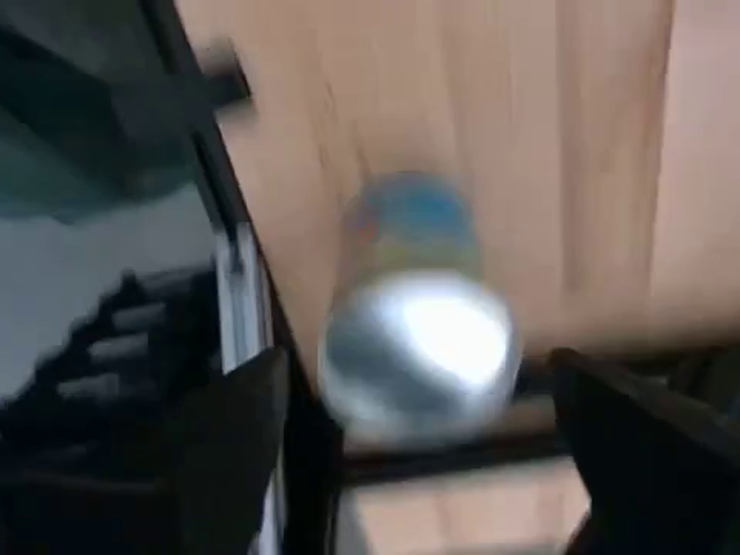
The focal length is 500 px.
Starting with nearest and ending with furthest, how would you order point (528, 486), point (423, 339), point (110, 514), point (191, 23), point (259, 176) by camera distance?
point (110, 514), point (423, 339), point (191, 23), point (259, 176), point (528, 486)

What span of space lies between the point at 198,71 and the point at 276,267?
9.4cm

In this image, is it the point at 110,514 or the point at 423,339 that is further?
the point at 423,339

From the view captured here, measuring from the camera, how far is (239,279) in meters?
0.242

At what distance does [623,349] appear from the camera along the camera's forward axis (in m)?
0.272

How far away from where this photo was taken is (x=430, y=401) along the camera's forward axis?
6.38 inches

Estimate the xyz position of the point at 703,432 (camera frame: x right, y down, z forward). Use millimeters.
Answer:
(45, 21, 66)

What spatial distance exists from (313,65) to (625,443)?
18.0 cm

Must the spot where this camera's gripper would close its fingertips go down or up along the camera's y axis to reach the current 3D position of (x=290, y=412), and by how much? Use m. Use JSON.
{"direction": "down", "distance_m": 0.054}

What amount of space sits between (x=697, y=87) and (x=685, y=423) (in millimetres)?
192

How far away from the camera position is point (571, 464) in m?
0.293

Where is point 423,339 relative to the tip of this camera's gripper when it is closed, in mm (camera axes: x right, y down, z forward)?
(4, 0, 43)

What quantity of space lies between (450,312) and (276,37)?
0.132m

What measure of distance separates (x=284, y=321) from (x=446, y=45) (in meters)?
0.154

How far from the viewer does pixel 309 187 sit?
229 mm

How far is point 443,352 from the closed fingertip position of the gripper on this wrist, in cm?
4.6

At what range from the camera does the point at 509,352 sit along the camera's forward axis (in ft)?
0.510

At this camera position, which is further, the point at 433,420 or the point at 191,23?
the point at 191,23

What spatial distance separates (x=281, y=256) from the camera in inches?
9.72

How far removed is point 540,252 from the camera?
0.799 feet

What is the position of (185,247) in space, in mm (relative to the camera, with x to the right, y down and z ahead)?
(-92, -15, 251)

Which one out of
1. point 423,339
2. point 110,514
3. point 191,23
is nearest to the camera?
point 110,514

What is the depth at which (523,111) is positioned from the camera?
0.211 m

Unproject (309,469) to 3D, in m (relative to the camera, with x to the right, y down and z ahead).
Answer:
(-0.032, 0.100, 0.259)

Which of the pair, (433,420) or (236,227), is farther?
(236,227)

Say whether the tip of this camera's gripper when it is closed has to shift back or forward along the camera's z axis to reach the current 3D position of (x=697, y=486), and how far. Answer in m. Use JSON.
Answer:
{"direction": "back", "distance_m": 0.045}

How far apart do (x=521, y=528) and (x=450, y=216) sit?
257 mm
